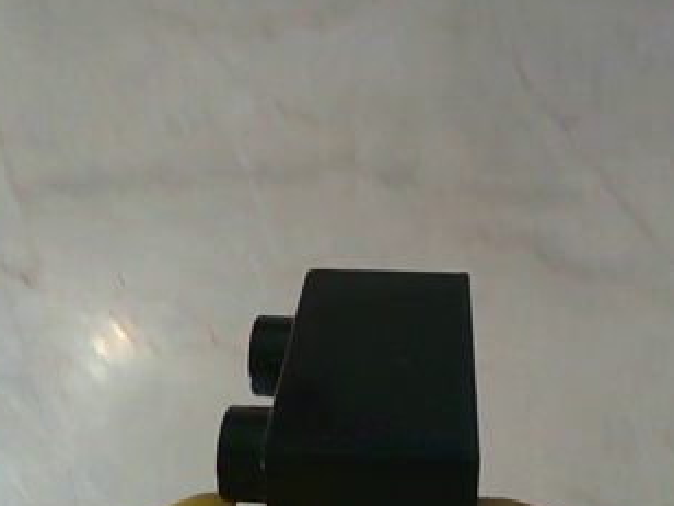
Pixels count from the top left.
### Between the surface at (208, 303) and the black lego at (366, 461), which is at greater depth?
the surface at (208, 303)

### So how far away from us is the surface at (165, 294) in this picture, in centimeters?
17.2 cm

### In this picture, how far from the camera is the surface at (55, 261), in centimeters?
17.2 cm

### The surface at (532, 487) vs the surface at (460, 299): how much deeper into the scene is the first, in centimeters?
8.2 cm

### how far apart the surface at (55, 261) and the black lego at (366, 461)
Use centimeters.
11.3 cm

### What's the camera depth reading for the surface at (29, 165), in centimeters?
16.5 cm

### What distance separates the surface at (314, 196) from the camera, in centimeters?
16.2 cm

